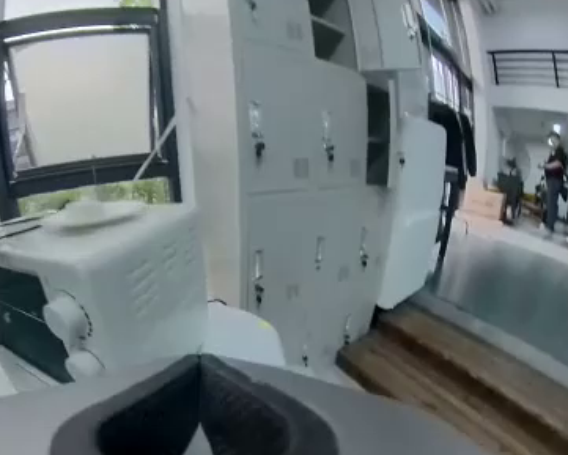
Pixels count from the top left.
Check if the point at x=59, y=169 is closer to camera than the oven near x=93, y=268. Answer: Nope
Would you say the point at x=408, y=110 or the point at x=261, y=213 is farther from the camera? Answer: The point at x=408, y=110
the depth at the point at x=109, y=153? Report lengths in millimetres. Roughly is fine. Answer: 1142 mm
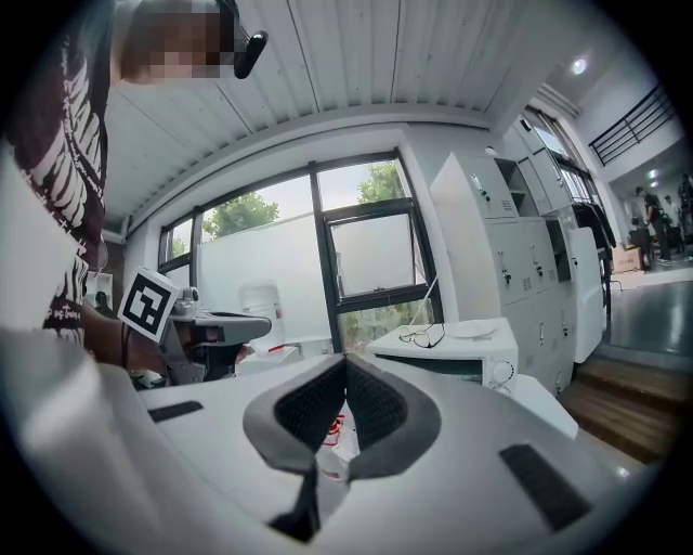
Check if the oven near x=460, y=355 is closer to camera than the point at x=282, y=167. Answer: Yep
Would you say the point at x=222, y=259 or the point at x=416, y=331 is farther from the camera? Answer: The point at x=222, y=259
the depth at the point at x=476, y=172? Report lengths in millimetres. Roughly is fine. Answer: 685 mm
